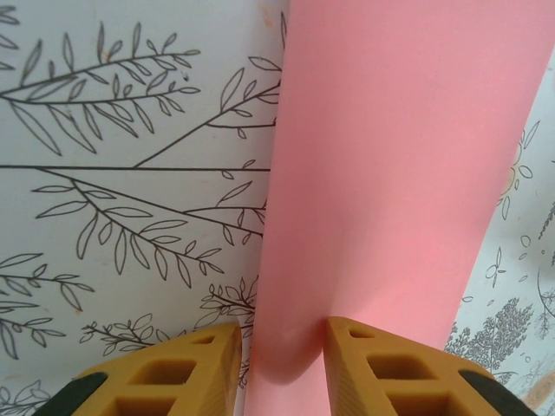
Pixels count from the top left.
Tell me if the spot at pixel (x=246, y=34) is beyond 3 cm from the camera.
yes

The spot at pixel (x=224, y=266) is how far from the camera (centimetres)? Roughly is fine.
8

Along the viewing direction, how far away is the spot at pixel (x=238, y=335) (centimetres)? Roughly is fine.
9

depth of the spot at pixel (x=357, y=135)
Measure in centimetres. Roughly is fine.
7

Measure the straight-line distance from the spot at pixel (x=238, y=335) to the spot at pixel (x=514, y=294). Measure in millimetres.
139

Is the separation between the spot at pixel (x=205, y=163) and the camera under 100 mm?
yes

